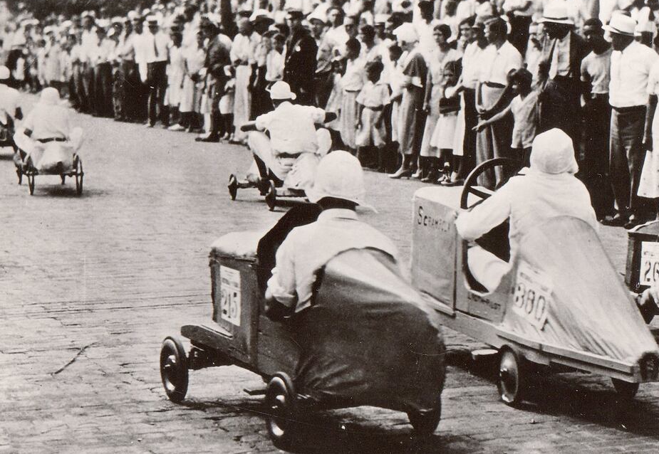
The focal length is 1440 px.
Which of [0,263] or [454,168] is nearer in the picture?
[0,263]

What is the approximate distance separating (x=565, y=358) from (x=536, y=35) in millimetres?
10399

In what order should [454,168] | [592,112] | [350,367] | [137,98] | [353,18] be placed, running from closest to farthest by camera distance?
[350,367] → [592,112] → [454,168] → [353,18] → [137,98]

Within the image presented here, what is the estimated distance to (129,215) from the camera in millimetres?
15914

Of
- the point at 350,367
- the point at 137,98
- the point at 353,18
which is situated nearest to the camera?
the point at 350,367

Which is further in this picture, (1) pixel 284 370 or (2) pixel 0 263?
(2) pixel 0 263

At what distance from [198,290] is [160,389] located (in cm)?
325

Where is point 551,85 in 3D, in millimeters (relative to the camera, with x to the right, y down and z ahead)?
(2484, -1594, 16050)

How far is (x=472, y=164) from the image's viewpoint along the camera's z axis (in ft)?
61.0

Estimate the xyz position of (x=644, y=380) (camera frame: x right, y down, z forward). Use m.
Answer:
(1.63, 0.80, 7.40)

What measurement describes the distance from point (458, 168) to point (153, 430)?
11.8m

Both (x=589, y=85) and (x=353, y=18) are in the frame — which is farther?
(x=353, y=18)

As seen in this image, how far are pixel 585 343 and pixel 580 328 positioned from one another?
3.4 inches

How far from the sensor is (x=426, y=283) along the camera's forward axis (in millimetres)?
9358

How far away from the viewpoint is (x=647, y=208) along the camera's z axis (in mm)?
15188

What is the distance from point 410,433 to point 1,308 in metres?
4.42

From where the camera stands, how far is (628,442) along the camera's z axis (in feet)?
23.5

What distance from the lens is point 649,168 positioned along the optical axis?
14.6 m

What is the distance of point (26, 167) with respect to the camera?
17.8 metres

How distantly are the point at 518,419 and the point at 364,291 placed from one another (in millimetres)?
1395

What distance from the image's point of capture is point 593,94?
15.9 meters

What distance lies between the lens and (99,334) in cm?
976

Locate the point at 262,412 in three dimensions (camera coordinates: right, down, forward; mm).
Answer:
(-359, 997, 7754)
